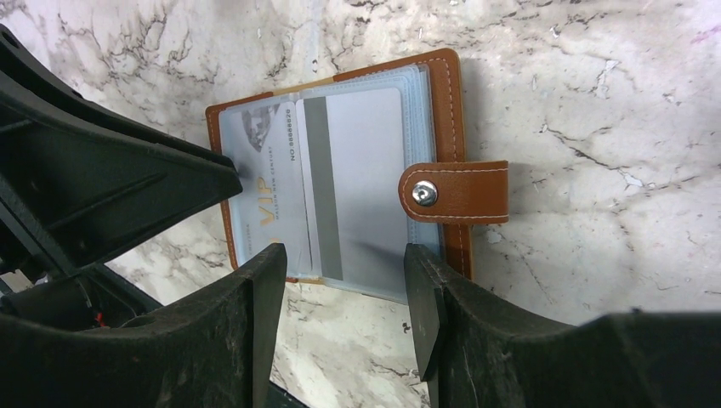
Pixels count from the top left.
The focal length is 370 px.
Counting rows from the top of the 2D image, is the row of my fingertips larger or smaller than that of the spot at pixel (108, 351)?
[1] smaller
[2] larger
[1] smaller

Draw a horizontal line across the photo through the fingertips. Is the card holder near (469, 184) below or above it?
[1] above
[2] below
[1] above

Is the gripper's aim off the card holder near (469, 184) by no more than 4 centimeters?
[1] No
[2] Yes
[1] No

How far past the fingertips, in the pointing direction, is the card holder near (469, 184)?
0.6 centimeters

